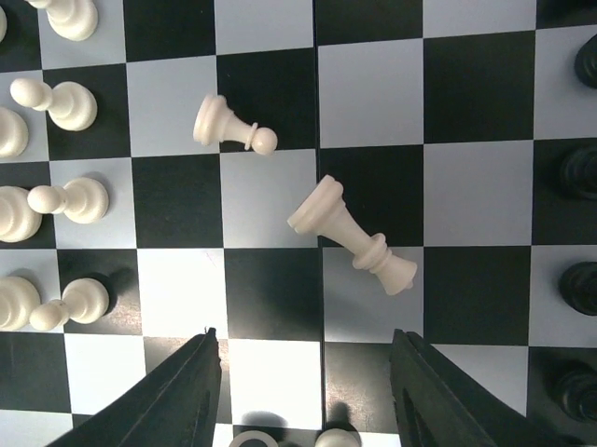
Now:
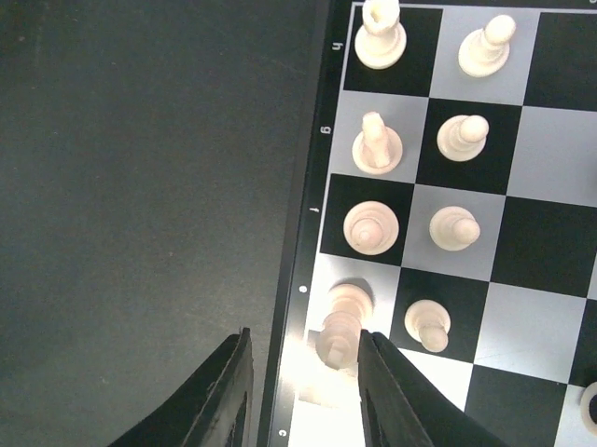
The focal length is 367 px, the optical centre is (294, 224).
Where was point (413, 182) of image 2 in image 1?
[47, 159]
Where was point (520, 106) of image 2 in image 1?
[124, 63]
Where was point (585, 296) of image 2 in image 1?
[222, 246]
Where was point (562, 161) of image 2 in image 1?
[173, 112]
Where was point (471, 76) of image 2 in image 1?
[71, 41]
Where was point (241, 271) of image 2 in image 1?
out of view
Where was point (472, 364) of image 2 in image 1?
[142, 336]
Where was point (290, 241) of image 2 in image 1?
out of view
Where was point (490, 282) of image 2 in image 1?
[137, 249]
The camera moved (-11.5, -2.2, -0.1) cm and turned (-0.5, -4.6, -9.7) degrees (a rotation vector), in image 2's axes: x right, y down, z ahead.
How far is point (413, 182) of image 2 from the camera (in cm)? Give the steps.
In image 1: (47, 159)
Lens distortion: small
With the camera's turn undone = (47, 159) rotated by (0.5, 4.6, 9.7) degrees = (101, 122)
Parallax in x = 101 - 413 = -312 px
Pixels from centre = 101 - 294 = -193 px
Depth = (focal length * move right - pixels from centre * move ahead) / parallax = (367 * (-11.5) - (-193) * (-0.1)) / (-312) = (-4220.5 - 19.3) / (-312) = -4239.8 / (-312) = 13.6 cm
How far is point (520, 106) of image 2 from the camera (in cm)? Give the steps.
In image 1: (124, 63)
Lens distortion: small
With the camera's turn undone = (124, 63) rotated by (0.5, 4.6, 9.7) degrees = (186, 41)
Parallax in x = 186 - 520 = -334 px
Pixels from centre = 186 - 294 = -108 px
Depth = (focal length * move right - pixels from centre * move ahead) / parallax = (367 * (-11.5) - (-108) * (-0.1)) / (-334) = (-4220.5 - 10.8) / (-334) = -4231.3 / (-334) = 12.7 cm
